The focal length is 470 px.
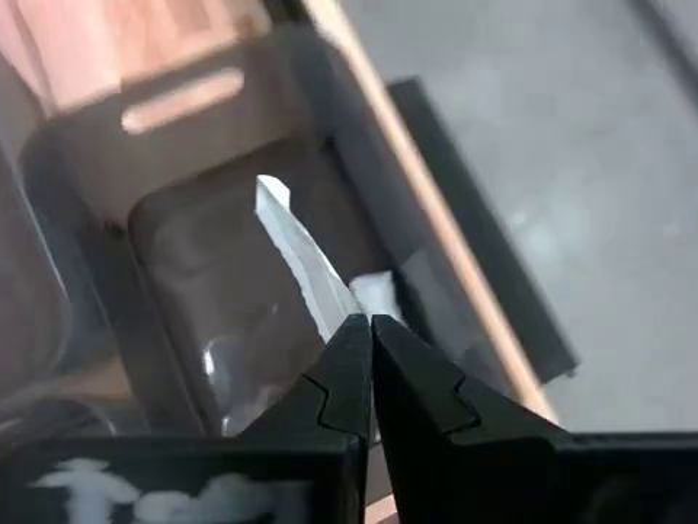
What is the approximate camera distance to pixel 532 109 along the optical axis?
4.173 feet

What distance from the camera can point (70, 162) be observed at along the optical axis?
196mm

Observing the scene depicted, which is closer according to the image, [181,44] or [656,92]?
[181,44]

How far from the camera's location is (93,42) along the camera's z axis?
279mm

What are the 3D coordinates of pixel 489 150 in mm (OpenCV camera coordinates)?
(364, -289, 1242)

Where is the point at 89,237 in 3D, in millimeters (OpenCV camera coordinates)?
(-118, -11, 211)

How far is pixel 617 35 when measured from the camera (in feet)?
4.365

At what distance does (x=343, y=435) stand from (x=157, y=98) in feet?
0.617

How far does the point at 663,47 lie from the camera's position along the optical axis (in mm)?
1335

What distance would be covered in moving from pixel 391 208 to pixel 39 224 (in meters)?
0.158

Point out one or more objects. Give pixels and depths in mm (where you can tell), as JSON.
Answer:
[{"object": "small dark bin", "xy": [208, 291], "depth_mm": 256}, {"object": "white packet", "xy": [341, 302]}]

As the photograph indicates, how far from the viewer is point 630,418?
45.13 inches

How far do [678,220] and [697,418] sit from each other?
49.3 cm

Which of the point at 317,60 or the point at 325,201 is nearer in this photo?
the point at 317,60

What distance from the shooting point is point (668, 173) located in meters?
1.266

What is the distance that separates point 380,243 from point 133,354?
0.139 m

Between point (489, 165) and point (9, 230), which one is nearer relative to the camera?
point (9, 230)

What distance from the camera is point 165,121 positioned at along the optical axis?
216 millimetres
